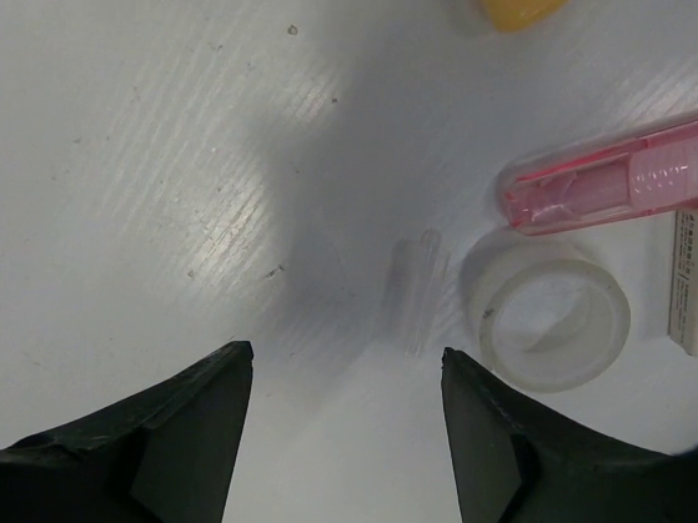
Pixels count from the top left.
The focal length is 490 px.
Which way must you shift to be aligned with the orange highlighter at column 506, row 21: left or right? right
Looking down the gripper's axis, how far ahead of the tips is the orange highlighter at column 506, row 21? approx. 2.3in
